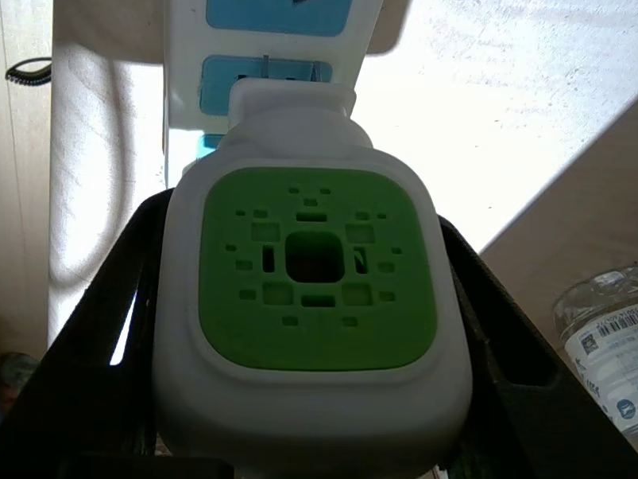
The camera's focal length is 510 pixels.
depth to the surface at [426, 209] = 9 cm
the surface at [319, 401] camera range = 7 cm
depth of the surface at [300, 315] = 8 cm
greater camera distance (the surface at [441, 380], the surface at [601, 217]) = the surface at [601, 217]
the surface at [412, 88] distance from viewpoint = 19 cm
